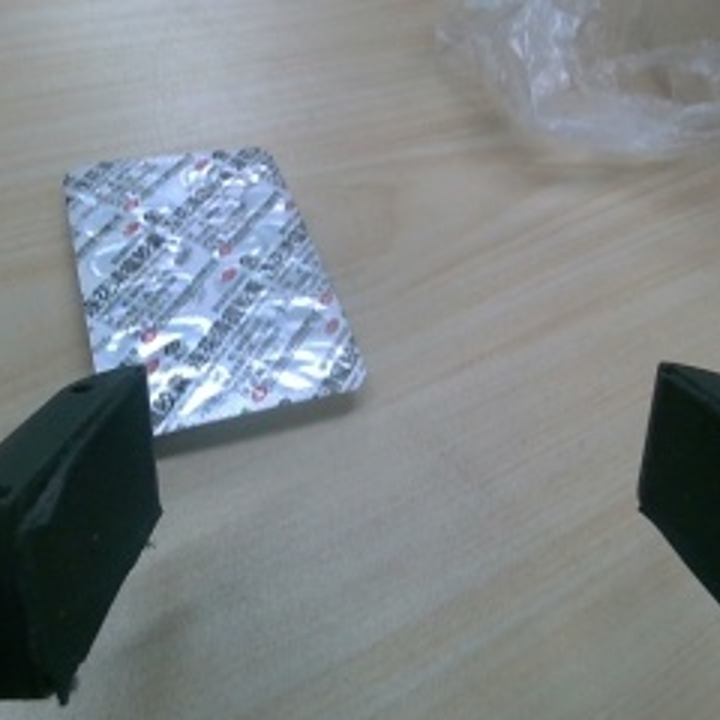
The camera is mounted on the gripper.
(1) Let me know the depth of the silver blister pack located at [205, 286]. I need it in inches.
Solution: 6.1 in
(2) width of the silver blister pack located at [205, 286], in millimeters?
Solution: 57 mm
